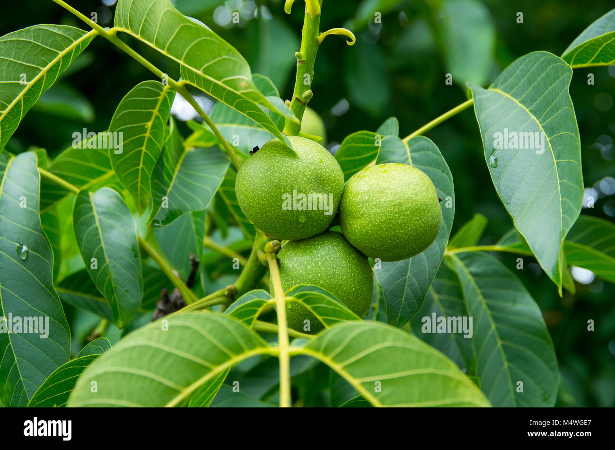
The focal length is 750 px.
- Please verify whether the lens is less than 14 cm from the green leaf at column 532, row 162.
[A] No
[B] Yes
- [A] No
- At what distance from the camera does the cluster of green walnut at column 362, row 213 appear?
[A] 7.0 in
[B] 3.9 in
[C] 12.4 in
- [C] 12.4 in
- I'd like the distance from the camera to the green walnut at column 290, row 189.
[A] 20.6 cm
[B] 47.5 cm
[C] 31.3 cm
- [C] 31.3 cm
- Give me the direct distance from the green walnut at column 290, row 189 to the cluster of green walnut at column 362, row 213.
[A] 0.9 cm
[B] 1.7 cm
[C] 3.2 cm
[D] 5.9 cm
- [C] 3.2 cm
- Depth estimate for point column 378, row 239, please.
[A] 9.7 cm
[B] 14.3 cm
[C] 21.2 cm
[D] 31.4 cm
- [D] 31.4 cm
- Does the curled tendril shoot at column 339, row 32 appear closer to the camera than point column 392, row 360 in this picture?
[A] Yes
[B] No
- [B] No
